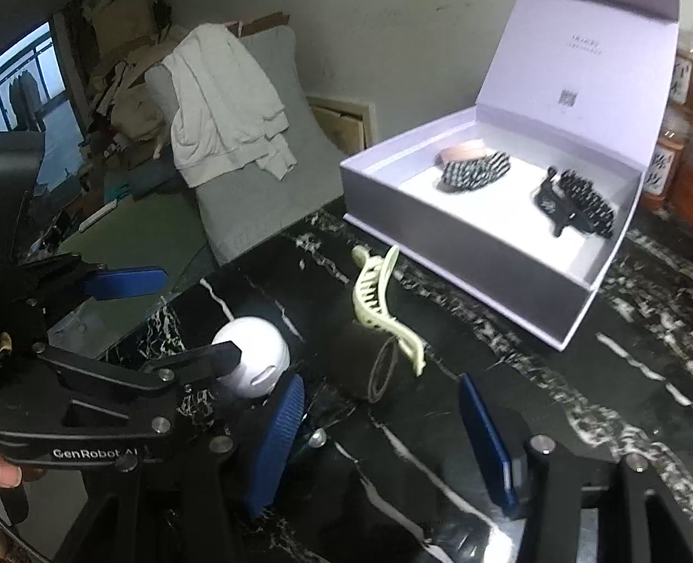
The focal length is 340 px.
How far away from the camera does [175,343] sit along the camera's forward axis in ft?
0.82

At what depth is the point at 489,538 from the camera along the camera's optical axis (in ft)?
0.41

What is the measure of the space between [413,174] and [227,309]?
9.16 inches

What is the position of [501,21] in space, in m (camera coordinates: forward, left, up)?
(0.429, -0.262, 0.473)

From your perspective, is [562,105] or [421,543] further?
[562,105]

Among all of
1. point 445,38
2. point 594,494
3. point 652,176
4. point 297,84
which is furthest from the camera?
point 297,84

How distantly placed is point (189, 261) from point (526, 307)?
1.01m

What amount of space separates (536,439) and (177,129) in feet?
2.83

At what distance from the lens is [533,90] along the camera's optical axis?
0.30 meters

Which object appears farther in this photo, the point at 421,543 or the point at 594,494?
the point at 421,543

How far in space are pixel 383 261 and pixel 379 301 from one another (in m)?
0.04

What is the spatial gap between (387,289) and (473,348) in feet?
0.26

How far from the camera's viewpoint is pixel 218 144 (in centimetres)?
76.1

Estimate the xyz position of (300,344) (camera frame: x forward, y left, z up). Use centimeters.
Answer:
(23.1, 3.2, -4.3)

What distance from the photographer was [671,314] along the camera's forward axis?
183 mm

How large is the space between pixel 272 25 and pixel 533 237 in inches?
42.55

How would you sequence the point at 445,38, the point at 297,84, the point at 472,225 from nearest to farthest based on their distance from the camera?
the point at 472,225
the point at 445,38
the point at 297,84

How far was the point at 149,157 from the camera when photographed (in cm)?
172.1

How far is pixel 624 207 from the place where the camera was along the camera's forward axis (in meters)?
0.27

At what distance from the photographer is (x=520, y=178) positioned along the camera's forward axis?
327mm

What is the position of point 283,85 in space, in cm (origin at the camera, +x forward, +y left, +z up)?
(83.6, 19.0, 55.3)

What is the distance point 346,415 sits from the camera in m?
0.19

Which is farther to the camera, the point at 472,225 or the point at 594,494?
the point at 472,225
